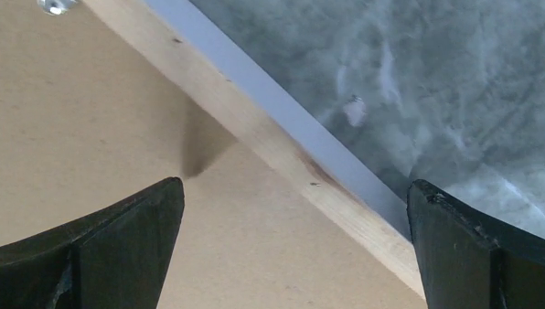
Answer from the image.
Query: Based on this photo, what's the distance between the surface at (413, 137) and the surface at (396, 242)?
Result: 4.1cm
Query: The surface at (221, 303) and the surface at (383, 233): distance?
Result: 9.5cm
Query: Using depth, how far is the surface at (22, 210) from the surface at (258, 241)?
Result: 11.9cm
Query: From the camera's point of view, which is nearer: the surface at (258, 241) or the surface at (396, 242)?
Result: the surface at (396, 242)
